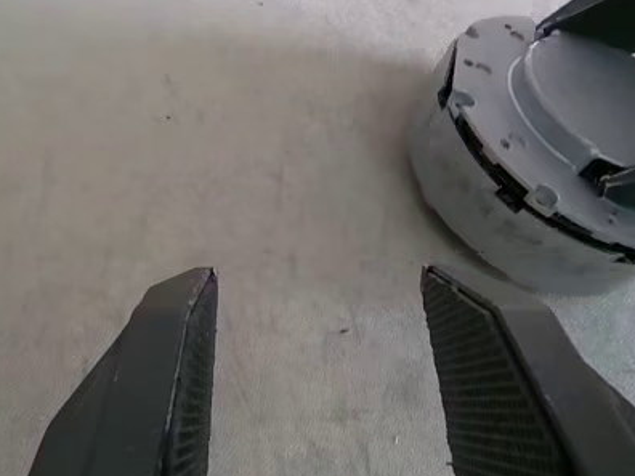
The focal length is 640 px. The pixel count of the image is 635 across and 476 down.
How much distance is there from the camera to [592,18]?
19.4cm

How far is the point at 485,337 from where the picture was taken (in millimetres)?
80

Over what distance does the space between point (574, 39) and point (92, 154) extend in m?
0.147

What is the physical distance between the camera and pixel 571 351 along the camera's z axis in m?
0.074

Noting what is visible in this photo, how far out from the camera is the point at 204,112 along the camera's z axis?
187 millimetres

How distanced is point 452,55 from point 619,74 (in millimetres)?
49

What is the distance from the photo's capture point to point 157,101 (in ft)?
0.601

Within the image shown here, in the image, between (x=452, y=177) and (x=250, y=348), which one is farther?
(x=452, y=177)

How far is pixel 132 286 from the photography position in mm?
151

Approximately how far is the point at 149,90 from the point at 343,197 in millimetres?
67

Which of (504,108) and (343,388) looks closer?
(343,388)

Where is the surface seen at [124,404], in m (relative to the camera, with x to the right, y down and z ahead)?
(-0.021, 0.018, 0.066)

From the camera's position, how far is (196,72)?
0.194 meters

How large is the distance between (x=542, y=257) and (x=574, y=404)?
4.41 inches

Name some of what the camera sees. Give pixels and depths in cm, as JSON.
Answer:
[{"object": "motor housing", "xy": [539, 164], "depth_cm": 17.0}]

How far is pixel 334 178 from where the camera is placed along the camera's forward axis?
18.9cm

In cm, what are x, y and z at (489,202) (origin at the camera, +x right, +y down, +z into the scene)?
(4.5, -0.9, 17.1)
